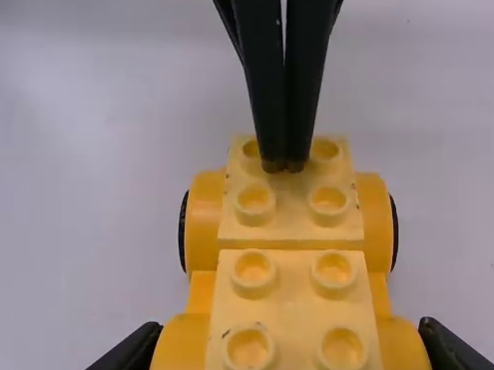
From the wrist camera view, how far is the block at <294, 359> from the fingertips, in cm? 2.7 cm
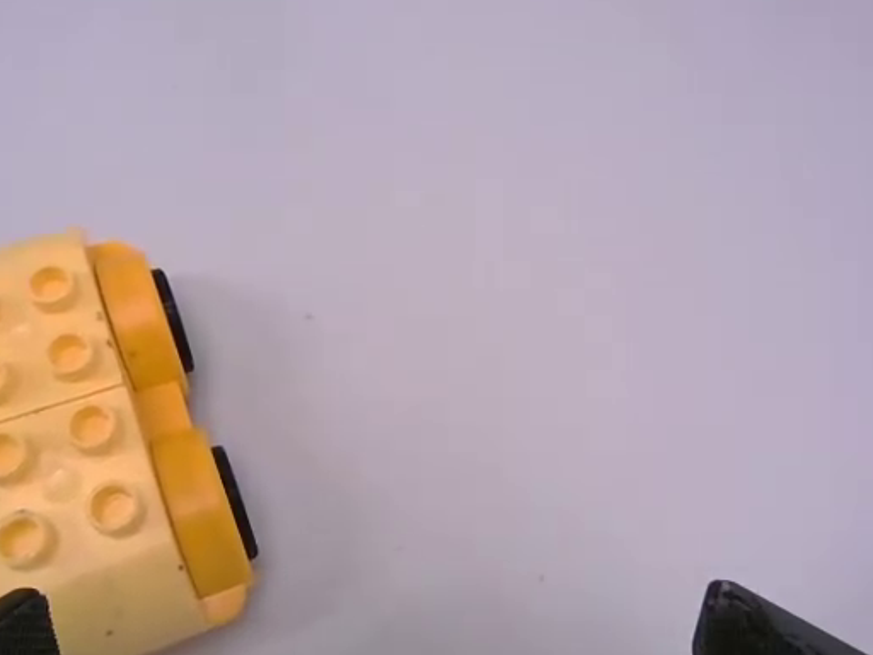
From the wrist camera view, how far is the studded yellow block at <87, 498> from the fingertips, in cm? 5.9 cm
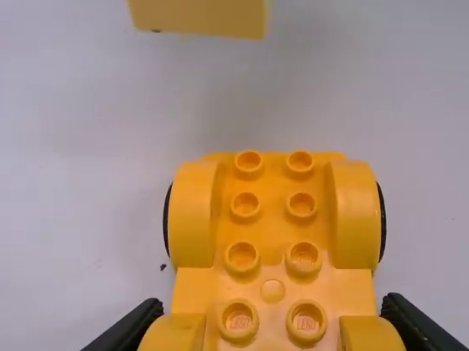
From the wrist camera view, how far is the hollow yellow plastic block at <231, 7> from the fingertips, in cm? 8.0 cm
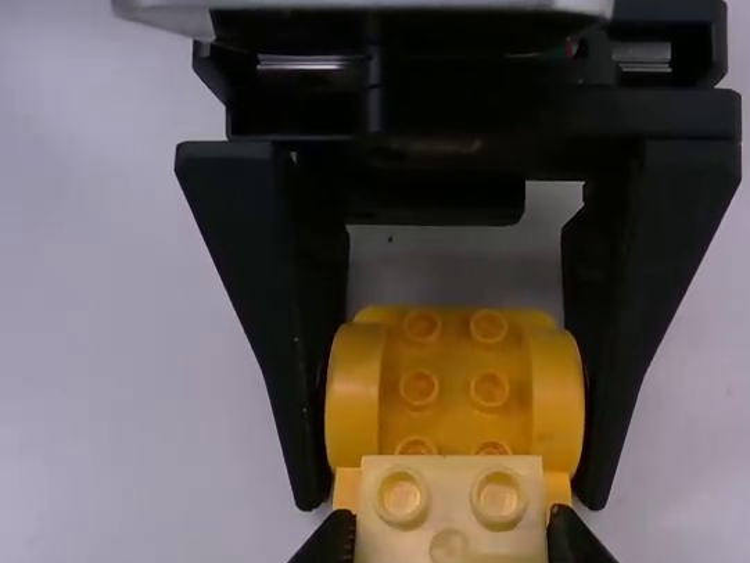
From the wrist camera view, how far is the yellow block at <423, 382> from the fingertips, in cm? 3.7 cm
